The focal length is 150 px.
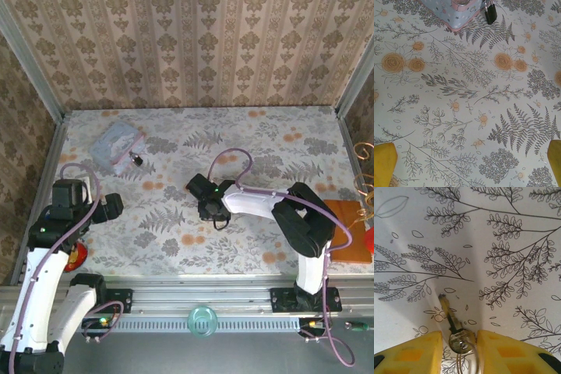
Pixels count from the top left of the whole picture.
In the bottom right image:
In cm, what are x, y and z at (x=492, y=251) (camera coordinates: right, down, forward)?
(1.4, -1.6, 8.6)

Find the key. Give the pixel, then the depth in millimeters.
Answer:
(453, 323), 92 millimeters

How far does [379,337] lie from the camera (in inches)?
3.74

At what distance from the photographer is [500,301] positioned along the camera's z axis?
0.090m

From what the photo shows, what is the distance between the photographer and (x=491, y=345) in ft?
0.234

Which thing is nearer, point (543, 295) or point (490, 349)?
point (490, 349)

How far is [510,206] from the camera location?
0.082 metres

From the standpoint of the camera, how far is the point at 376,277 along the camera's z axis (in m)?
0.089

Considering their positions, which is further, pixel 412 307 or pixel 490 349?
pixel 412 307

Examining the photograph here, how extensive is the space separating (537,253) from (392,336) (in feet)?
0.332

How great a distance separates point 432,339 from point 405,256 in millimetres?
49

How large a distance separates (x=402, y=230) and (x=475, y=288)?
5.3cm

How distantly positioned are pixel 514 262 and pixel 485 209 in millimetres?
33

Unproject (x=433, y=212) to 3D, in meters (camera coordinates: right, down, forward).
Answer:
(-0.019, -0.038, 0.083)

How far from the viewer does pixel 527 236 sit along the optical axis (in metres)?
0.084

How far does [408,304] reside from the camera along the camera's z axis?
0.299ft

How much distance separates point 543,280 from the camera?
0.088 m
